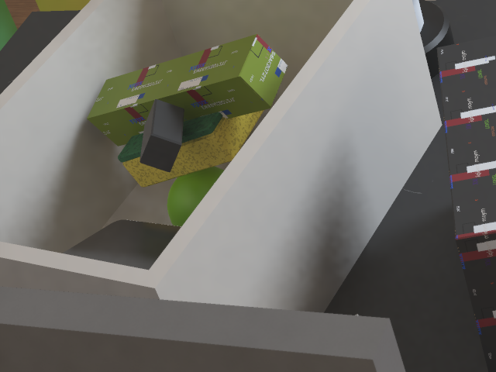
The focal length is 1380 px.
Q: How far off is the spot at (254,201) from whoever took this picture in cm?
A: Roughly 94.9 cm from the viewpoint.
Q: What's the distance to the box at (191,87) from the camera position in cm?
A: Estimated at 107.5 cm.
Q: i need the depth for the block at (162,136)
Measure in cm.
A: 104.1 cm or so.
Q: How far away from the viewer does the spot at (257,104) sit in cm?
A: Roughly 105.9 cm from the viewpoint.
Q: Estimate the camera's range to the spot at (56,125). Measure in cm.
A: About 114.1 cm.
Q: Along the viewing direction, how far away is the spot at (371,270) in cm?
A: I'd estimate 107.4 cm.
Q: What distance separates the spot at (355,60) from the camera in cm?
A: About 104.6 cm.
